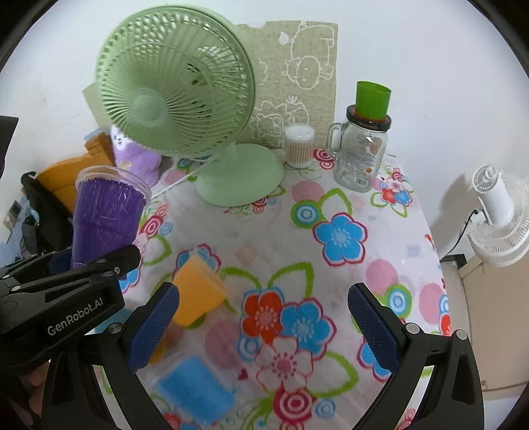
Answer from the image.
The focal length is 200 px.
As the frame is displayed, does the green desk fan sit down or up from the orange cup seen at (197, 291)?
[A] down [B] up
B
What depth direction, closer to the camera or farther from it, takes the cotton swab tub seen at (299, 146) to the green desk fan?
[A] farther [B] closer
B
Taking the blue cup seen at (195, 390) as the fixed target, in which direction, right or left, must the cotton swab tub seen at (299, 146) travel within the frame?
[A] right [B] left
B
Is the cotton swab tub seen at (299, 146) wider than what fits between fingers that open to 11cm?
[A] No [B] Yes
A
If the robot picked up the green desk fan, which horizontal direction would it need to carry it to reach the cotton swab tub seen at (299, 146)?
[A] right [B] left
A
Which horizontal direction does the orange cup seen at (197, 291) take toward the cotton swab tub seen at (299, 146) in this image, right or left?
[A] right [B] left
A
The orange cup seen at (197, 291) doesn't move. Which direction in the frame, up or down, does the blue cup seen at (195, 390) have to travel to reach it?
[A] up [B] down
A
If the robot picked up the blue cup seen at (195, 390) and carried it over to the cotton swab tub seen at (299, 146), would it move up or down in the image?
[A] down [B] up
B
